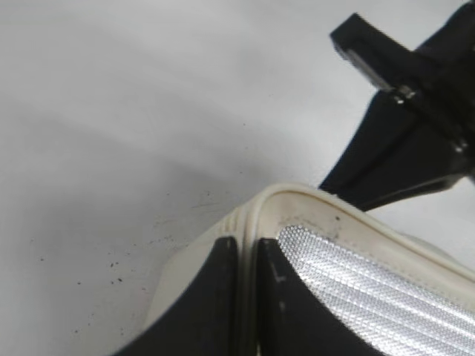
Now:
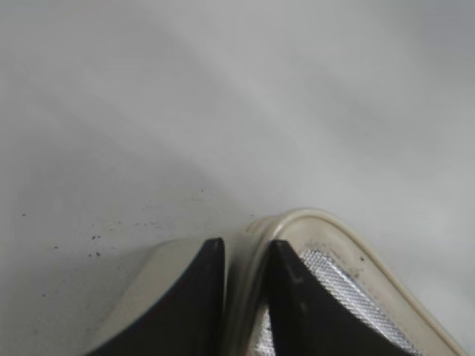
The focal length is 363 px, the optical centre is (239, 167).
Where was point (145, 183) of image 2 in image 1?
[149, 201]
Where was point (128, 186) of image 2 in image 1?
[133, 208]
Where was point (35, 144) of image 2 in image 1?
[35, 189]
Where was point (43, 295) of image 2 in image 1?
[77, 331]
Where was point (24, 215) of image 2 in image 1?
[41, 259]
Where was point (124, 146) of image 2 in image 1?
[120, 170]
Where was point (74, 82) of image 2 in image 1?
[58, 121]
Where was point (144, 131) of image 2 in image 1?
[136, 151]
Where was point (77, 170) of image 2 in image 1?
[81, 205]
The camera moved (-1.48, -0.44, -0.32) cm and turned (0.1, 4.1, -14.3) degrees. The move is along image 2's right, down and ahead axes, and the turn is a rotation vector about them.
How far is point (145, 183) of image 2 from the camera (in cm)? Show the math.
Match in image 1: (149, 201)
Lens distortion: small
With the camera's turn undone = (149, 201) rotated by (-0.1, -4.1, 14.3) degrees = (115, 175)
Disparity in x = 115 − 145 = -30 px
Pixels from centre = 115 − 239 = -124 px
Depth = (focal length × move right − pixels from centre × move ahead) / disparity = (363 × (-1.48) − (-124) × (-0.32)) / (-30) = (-537.24 − 39.68) / (-30) = -576.92 / (-30) = 19.2 cm
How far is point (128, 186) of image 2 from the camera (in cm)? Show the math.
Match in image 1: (133, 208)
Lens distortion: small
With the camera's turn undone = (133, 208) rotated by (-0.1, -4.1, 14.3) degrees = (97, 178)
Disparity in x = 97 − 128 = -31 px
Pixels from centre = 97 − 239 = -142 px
Depth = (focal length × move right − pixels from centre × move ahead) / disparity = (363 × (-1.48) − (-142) × (-0.32)) / (-31) = (-537.24 − 45.44) / (-31) = -582.68 / (-31) = 18.8 cm
